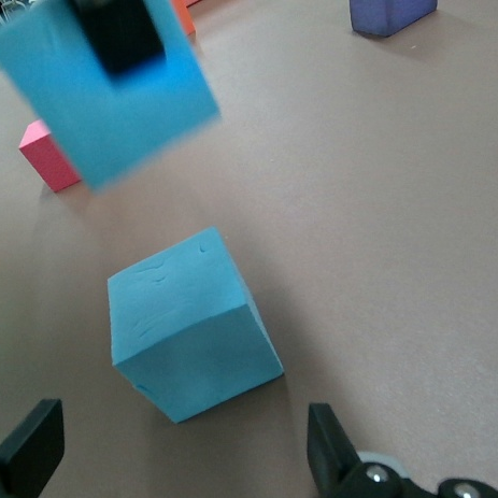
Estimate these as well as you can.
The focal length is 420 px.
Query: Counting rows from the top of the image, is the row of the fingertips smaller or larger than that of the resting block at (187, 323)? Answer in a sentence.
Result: The row number is larger for the fingertips.
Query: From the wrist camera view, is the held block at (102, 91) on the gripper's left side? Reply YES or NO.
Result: YES.
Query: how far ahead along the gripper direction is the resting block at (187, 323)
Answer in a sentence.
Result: Looking down the gripper's axis, the fingertips are behind the resting block at (187, 323) by 1.5 centimetres.
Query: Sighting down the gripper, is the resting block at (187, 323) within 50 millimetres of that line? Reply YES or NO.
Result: YES.
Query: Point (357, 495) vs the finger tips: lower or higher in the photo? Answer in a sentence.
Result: Point (357, 495) is lower in the photo.
